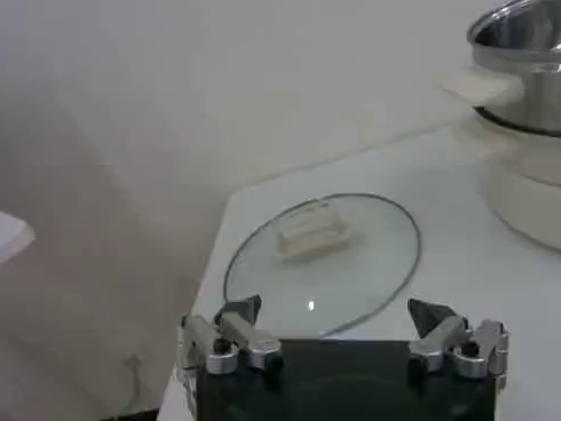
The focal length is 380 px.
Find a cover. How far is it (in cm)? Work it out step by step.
Pixel: (322, 263)
Opposite edges: (224, 301), (418, 232)
Apparent span = √((418 - 224)² + (301 - 232)²) = 206 px
Actual span ≈ 28.1 cm
Depth = focal length · actual span / apparent span = 380 · 28.1 / 206 = 51.8 cm
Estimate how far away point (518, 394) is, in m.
0.312
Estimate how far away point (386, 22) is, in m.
0.628
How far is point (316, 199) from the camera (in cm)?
66.4
